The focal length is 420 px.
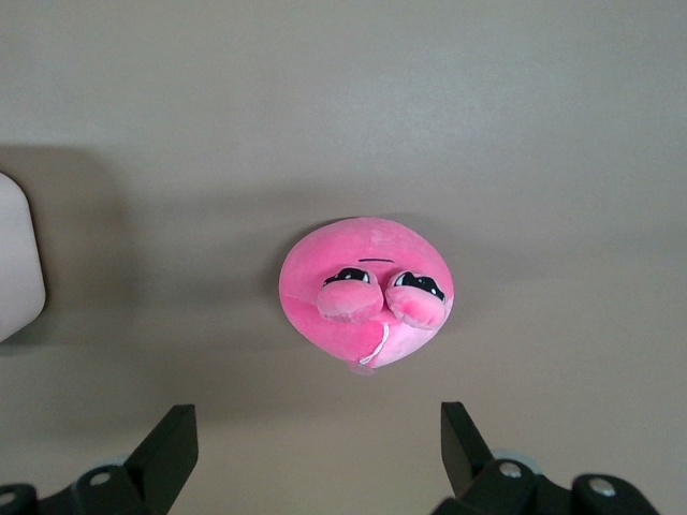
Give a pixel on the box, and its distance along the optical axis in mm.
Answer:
(15, 258), 447 mm

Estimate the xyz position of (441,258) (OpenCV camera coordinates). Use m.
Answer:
(0.106, -0.001, 0.463)

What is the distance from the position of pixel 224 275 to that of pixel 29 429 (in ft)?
1.20

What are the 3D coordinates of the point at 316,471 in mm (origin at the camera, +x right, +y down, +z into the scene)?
(-43, 305, 592)

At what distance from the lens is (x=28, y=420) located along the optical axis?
0.57 metres

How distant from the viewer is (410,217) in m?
0.50

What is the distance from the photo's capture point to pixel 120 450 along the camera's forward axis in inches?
22.83

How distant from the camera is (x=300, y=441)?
0.58m

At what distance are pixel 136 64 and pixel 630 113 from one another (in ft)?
1.82

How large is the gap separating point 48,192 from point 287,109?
0.989 ft

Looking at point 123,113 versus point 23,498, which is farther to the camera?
point 123,113

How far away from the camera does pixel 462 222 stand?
19.65 inches

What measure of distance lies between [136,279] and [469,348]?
17.07 inches

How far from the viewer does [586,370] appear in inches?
21.64

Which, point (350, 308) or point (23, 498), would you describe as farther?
point (350, 308)

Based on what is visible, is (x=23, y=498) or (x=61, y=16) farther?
(x=61, y=16)

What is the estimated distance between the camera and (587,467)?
58.9cm

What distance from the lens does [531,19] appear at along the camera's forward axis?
44.3 cm
